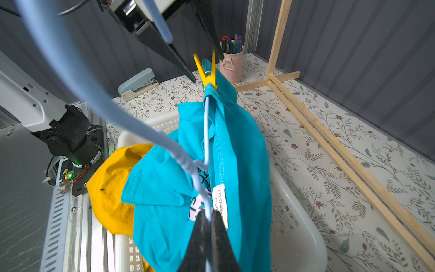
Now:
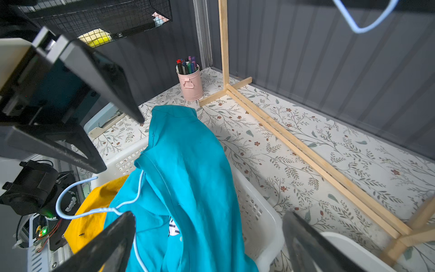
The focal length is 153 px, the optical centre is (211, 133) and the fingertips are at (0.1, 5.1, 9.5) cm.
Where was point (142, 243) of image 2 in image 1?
[159, 218]
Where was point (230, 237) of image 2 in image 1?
[255, 242]
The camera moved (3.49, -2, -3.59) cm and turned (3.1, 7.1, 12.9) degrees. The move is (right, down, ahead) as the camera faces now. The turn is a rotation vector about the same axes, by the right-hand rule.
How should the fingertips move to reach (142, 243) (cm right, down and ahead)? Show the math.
Match in image 1: (159, 218)
Lens distortion: small
With the camera's turn undone = (159, 218) rotated by (-3.1, -7.1, -12.9) degrees = (158, 246)
Shift in x = 158 − 142 = 16 px
Pixels from centre = 158 − 211 = -53 px
Depth = (focal length × move right − pixels from centre × move ahead) ÷ shift = (153 × 3.49 − (-53) × (-3.59)) ÷ 16 = (533.97 − 190.27) ÷ 16 = 343.7 ÷ 16 = 21.5 cm
Right of the camera ≈ -9.6 cm
Down from the camera ≈ 14.4 cm
Offset = (right, down, depth) − fingertips = (-9.6, 14.4, 21.5) − (0.1, 5.1, 9.5) = (-9.7, 9.3, 12.0) cm
If I closed now, would that point be between the fingertips? no
